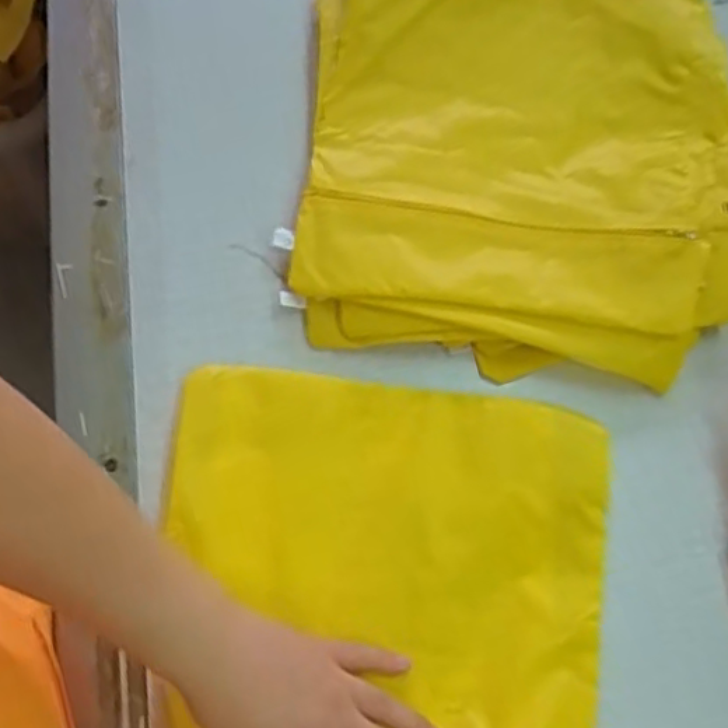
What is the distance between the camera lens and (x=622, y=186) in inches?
22.73

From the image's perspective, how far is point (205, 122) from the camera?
0.58 metres

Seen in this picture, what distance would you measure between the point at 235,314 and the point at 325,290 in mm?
62

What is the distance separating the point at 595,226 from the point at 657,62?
0.16 metres

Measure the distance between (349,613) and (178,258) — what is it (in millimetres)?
257

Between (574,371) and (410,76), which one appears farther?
(410,76)

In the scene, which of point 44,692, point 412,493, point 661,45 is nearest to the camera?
point 44,692

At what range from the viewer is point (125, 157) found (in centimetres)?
56.2

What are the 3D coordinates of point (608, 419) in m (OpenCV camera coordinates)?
(0.158, 0.036, 0.530)

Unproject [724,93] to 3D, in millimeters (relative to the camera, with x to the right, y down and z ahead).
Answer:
(264, -198, 618)

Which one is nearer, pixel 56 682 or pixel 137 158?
pixel 56 682

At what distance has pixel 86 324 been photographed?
51.5 centimetres

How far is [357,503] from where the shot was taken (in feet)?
1.61

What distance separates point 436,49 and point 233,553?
390mm

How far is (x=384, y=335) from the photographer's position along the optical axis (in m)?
0.53

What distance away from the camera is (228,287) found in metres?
0.54

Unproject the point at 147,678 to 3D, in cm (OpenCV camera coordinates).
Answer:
(-12.1, 17.6, 44.5)

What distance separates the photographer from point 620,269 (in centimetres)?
54.6

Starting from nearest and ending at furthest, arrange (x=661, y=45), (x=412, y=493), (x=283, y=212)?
1. (x=412, y=493)
2. (x=283, y=212)
3. (x=661, y=45)

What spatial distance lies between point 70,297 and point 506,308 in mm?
279

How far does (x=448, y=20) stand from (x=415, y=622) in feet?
1.42

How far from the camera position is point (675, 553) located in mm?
504

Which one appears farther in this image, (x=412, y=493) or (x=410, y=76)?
(x=410, y=76)
